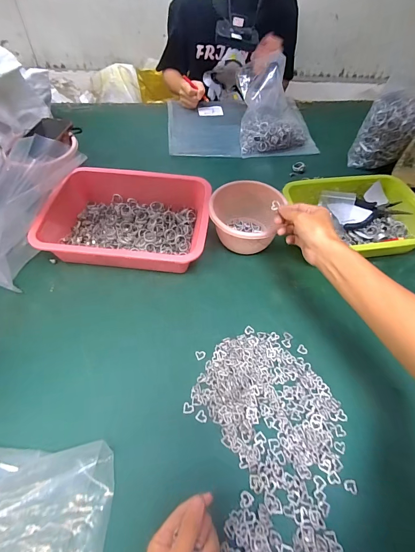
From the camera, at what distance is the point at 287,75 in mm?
1079

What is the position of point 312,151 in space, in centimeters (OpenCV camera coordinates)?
(29.5, -34.9, 86.2)

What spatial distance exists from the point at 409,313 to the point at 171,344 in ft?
1.095

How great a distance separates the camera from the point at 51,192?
1.897ft

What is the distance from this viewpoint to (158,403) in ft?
1.475

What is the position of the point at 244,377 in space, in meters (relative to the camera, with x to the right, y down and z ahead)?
(0.055, 0.151, 0.457)

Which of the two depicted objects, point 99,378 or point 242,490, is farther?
point 99,378

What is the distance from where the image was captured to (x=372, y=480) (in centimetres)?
40.0

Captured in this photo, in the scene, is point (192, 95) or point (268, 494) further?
point (192, 95)

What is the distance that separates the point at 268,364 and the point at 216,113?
79.9cm

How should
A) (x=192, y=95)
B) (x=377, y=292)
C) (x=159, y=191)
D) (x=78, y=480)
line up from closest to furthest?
1. (x=377, y=292)
2. (x=78, y=480)
3. (x=159, y=191)
4. (x=192, y=95)

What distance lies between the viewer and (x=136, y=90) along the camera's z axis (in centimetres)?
156.6

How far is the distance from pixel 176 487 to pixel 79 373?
0.211 m

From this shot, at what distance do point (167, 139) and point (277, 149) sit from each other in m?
0.304

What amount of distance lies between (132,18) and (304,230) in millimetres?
1699

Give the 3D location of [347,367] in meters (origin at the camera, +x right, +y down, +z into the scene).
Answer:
(0.220, 0.144, 0.483)

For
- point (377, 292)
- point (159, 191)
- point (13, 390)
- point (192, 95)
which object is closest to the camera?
point (377, 292)

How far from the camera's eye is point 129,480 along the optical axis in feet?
1.303

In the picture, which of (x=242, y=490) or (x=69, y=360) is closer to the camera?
(x=242, y=490)

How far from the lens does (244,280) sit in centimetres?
57.8

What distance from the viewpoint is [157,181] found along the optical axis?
0.647m

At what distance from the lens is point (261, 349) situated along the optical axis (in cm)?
49.0

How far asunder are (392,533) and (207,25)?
1195 millimetres
